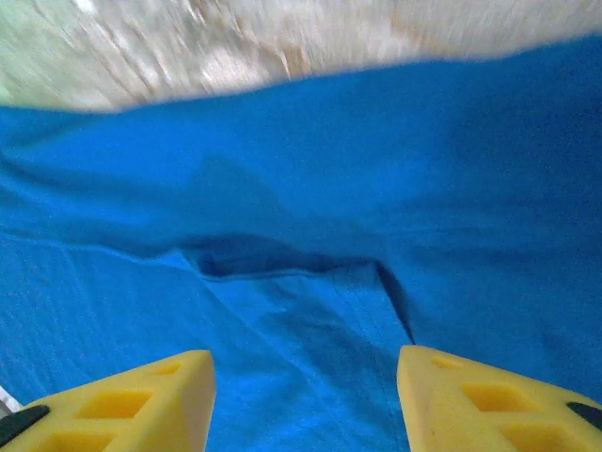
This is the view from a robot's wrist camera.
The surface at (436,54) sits 14.2 cm from the camera.
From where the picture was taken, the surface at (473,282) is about 13.6 cm away.
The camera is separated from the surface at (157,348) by 26.0 cm.
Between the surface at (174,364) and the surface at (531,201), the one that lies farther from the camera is the surface at (531,201).
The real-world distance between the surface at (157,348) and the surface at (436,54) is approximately 24.9 cm.
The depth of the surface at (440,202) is 13.8 cm.
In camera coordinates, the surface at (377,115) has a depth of 14.5 cm.
